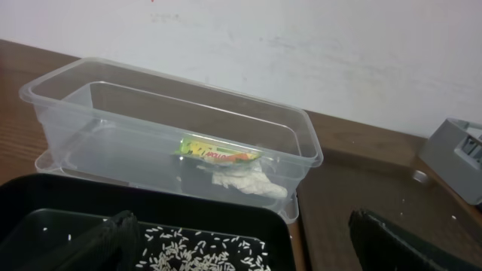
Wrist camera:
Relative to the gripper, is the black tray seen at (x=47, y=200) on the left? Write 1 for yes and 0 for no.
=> 1
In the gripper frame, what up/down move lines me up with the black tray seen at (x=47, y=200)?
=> 9.1 centimeters down
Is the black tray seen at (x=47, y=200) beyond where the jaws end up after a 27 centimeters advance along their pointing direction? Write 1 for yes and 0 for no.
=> 0
